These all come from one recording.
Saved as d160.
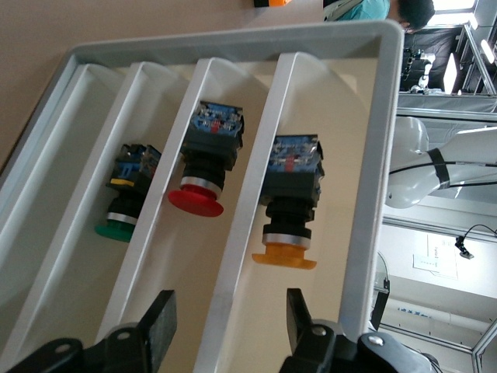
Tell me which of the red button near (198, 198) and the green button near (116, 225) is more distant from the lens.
The green button lies farther out.
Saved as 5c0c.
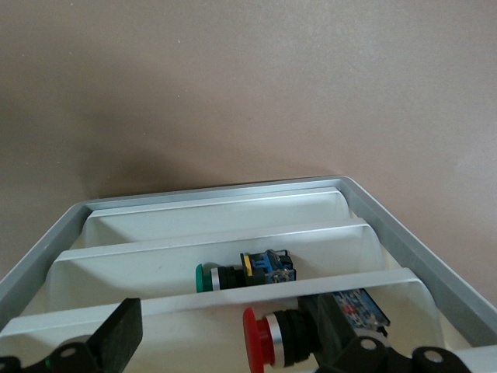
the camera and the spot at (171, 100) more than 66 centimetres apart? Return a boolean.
false
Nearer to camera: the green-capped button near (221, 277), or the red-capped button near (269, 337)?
The red-capped button sits closer.
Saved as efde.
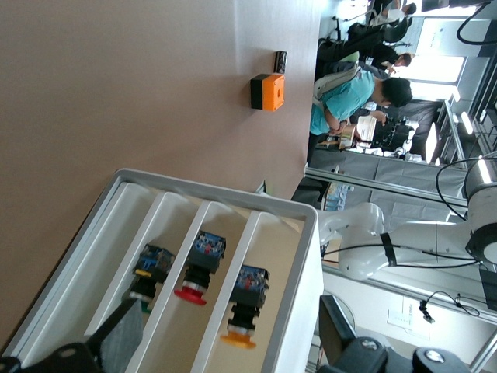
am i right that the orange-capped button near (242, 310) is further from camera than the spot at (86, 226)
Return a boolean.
false
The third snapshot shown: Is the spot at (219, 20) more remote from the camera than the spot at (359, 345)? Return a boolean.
true
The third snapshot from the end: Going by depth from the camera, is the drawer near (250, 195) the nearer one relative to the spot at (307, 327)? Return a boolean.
false
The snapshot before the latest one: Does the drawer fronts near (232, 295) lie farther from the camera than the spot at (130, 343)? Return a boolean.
true
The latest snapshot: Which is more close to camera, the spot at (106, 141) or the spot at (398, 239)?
The spot at (106, 141) is nearer.
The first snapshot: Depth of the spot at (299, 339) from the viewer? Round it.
11 centimetres.
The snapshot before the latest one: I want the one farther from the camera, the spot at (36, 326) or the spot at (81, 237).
I'd go with the spot at (81, 237).
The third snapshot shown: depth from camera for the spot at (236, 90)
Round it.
Looks like 71 centimetres.
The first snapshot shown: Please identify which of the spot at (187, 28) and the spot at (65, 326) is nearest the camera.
The closer one is the spot at (65, 326).
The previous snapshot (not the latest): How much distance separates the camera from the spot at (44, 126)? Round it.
Approximately 28 centimetres.
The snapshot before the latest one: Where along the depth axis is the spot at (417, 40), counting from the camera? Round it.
Around 27 centimetres.
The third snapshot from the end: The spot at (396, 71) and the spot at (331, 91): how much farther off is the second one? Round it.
My estimate is 4 centimetres.
